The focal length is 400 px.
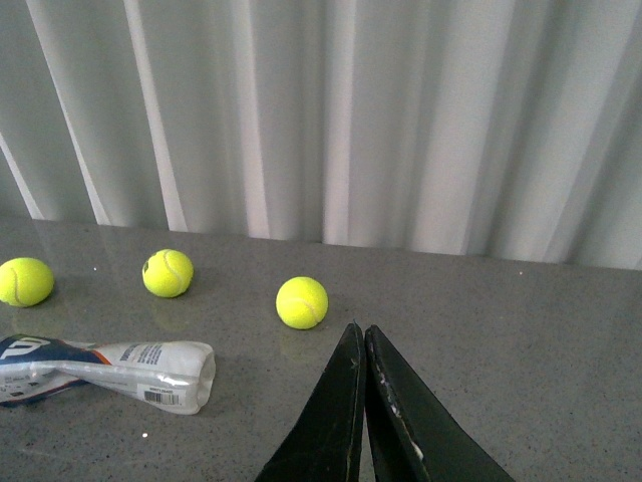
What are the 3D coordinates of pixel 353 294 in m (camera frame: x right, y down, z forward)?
(0.047, 0.072, 0.592)

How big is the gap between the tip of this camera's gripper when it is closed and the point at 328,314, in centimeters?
45.5

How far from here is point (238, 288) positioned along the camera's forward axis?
1.967ft

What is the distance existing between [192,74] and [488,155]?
0.471m

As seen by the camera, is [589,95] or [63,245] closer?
[589,95]

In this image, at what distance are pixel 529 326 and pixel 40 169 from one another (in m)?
0.850

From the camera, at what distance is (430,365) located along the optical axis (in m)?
0.475

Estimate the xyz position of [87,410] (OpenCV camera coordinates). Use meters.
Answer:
(-0.245, 0.172, 0.414)

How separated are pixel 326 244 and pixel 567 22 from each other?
47.1 centimetres

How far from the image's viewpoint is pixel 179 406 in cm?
37.8

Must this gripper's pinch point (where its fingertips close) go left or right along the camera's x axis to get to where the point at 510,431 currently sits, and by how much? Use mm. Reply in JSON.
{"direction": "right", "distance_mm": 183}

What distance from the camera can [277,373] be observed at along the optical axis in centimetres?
46.3

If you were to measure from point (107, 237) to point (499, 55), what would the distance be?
69.3 centimetres

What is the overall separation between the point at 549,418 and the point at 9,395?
53.8 centimetres

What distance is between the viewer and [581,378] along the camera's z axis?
0.462 m

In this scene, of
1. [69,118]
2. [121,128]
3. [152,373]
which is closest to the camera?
[152,373]

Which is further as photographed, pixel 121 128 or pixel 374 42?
pixel 121 128

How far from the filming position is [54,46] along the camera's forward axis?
574 millimetres

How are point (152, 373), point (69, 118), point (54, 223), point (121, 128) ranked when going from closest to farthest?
point (152, 373)
point (69, 118)
point (121, 128)
point (54, 223)

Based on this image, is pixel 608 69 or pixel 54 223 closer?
pixel 608 69

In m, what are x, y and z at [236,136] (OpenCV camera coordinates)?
(-0.139, -0.179, 0.650)

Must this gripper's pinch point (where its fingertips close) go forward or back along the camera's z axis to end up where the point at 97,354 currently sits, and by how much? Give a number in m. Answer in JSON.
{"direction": "forward", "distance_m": 0.278}

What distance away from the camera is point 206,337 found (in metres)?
0.510

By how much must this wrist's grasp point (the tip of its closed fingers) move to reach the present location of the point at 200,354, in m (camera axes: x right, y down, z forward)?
(-0.127, 0.085, 0.292)

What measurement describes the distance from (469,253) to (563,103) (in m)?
0.275

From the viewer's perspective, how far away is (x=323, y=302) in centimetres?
51.0

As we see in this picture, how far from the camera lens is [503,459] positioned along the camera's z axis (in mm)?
376
